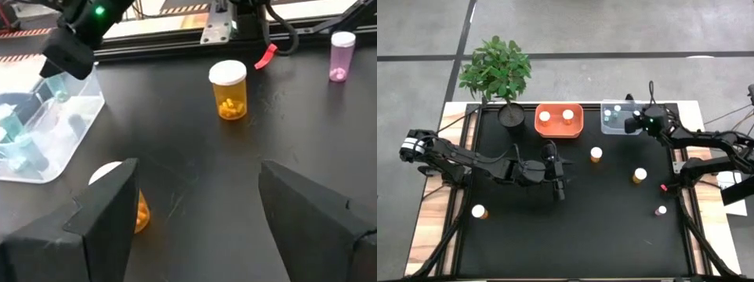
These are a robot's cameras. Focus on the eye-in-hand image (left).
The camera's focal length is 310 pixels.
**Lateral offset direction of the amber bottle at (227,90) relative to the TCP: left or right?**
right

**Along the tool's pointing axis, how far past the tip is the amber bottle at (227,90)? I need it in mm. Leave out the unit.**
269

